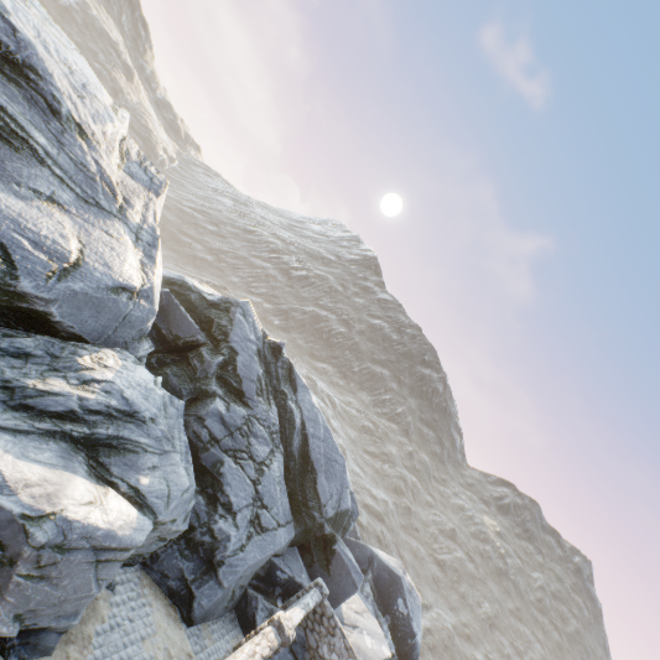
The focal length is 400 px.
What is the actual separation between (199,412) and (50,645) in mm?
7814

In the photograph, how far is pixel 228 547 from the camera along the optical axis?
1231 centimetres

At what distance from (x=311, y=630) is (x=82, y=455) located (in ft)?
37.4

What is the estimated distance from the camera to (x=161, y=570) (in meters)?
11.6

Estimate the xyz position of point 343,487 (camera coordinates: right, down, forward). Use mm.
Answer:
(676, 8145, 19891)

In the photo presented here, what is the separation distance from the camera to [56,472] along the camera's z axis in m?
7.71

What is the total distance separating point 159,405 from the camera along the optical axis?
11.6 m

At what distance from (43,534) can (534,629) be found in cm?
8856

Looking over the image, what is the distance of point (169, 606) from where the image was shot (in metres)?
11.3

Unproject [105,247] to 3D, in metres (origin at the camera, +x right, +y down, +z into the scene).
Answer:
(-6.44, -2.34, 11.51)

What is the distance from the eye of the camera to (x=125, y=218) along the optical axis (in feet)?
42.7

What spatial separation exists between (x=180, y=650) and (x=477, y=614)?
58399 millimetres

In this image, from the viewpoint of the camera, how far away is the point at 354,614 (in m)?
18.3

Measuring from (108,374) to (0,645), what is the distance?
5.78 metres

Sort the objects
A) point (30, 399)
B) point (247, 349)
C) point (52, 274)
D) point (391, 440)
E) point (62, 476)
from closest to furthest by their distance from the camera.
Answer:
1. point (62, 476)
2. point (30, 399)
3. point (52, 274)
4. point (247, 349)
5. point (391, 440)

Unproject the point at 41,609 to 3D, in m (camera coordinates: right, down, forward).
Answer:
(-5.26, 5.11, 6.86)

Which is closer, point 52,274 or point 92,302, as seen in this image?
point 52,274

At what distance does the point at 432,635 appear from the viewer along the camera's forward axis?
39.1m

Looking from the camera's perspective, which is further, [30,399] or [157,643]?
[157,643]

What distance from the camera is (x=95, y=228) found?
11.5m

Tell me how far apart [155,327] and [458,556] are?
6426 cm

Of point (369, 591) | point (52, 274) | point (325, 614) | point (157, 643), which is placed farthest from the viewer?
point (369, 591)

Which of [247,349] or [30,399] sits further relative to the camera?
[247,349]
